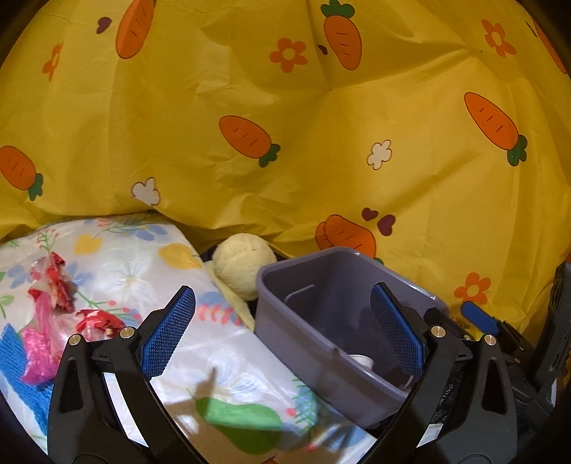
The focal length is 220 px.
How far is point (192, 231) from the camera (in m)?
0.48
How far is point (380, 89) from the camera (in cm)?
37.7
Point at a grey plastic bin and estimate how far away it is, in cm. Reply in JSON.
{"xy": [314, 316], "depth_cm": 40.2}
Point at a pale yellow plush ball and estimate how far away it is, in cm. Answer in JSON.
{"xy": [238, 258], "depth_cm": 40.6}
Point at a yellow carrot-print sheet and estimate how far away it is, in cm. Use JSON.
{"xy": [407, 132], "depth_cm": 35.9}
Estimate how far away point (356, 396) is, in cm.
14.6
